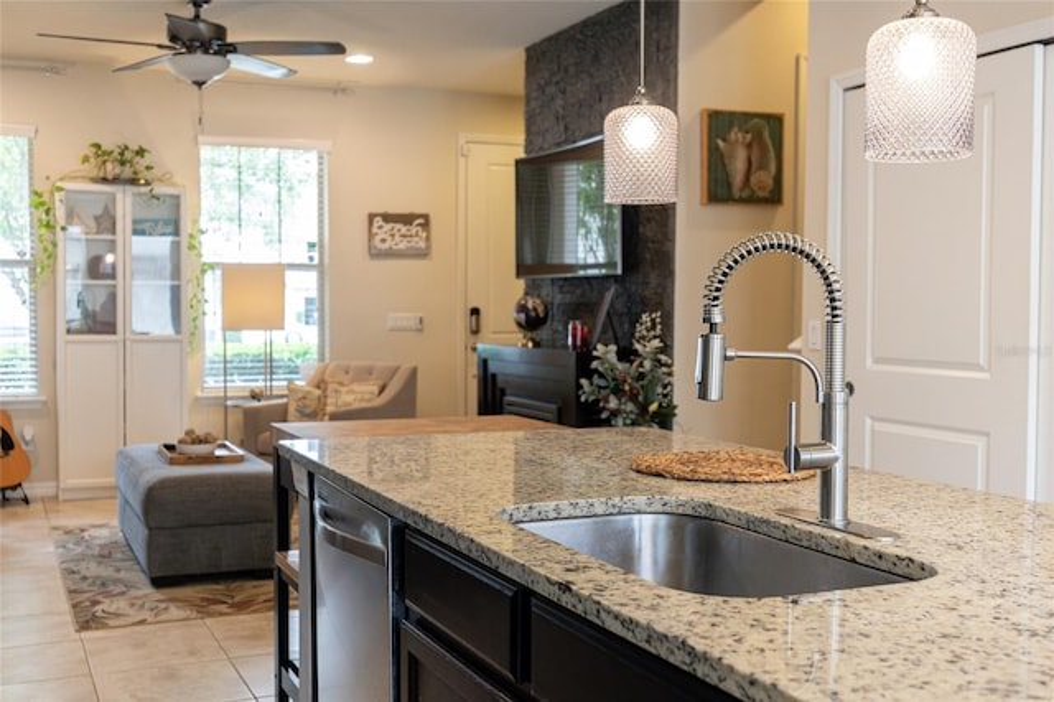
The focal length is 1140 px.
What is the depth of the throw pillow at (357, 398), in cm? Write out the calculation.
Edges: (326, 396), (380, 394)
True size ~ 33.4 cm
Size in pixels = sqrt((380 - 326)**2 + (396 - 394)**2) = 54 px
Distance = focal length * true size / size in pixels = 1140 * 33.4 / 54 = 705.1 cm
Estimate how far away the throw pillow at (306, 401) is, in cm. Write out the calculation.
Edges: (287, 401), (326, 401)
True size ~ 24.1 cm
Size in pixels = 326 - 287 = 39 px
Distance = focal length * true size / size in pixels = 1140 * 24.1 / 39 = 704.5 cm
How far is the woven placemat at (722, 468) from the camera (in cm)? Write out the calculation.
Edges: (631, 466), (813, 471)
True size ~ 35.5 cm
Size in pixels = sqrt((813 - 631)**2 + (471 - 466)**2) = 182 px
Distance = focal length * true size / size in pixels = 1140 * 35.5 / 182 = 222.4 cm
